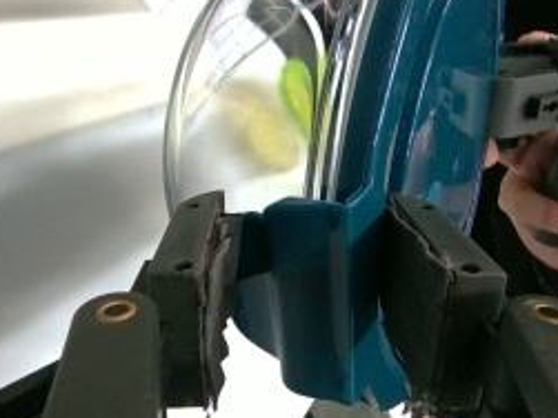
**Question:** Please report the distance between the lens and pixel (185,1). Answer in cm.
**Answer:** Looks like 46.4 cm.

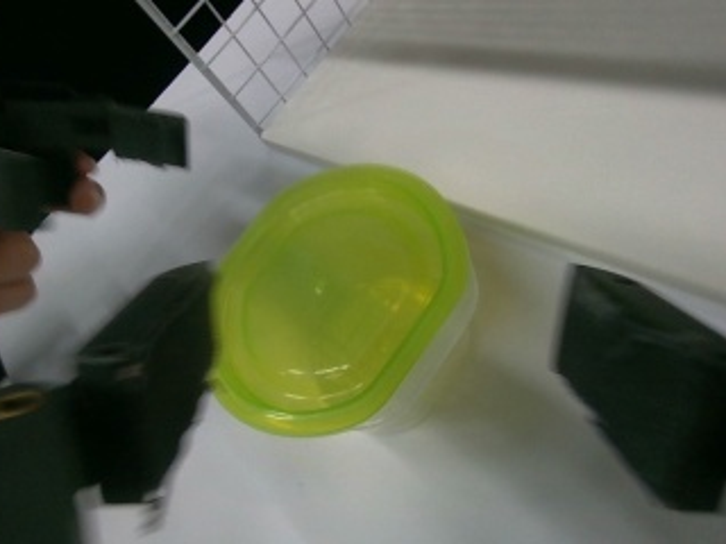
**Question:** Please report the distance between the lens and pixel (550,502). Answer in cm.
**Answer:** Looks like 16.4 cm.

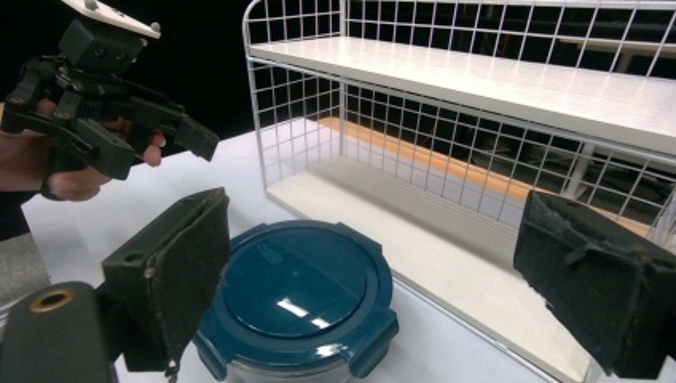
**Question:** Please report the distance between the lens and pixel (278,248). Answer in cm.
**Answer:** Looks like 29.1 cm.

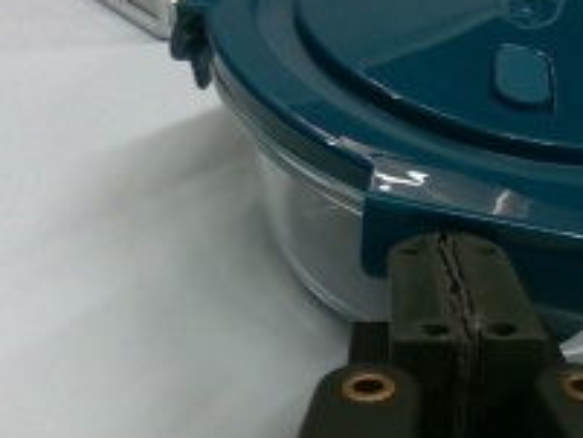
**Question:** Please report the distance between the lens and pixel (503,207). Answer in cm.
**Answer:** Looks like 9.2 cm.

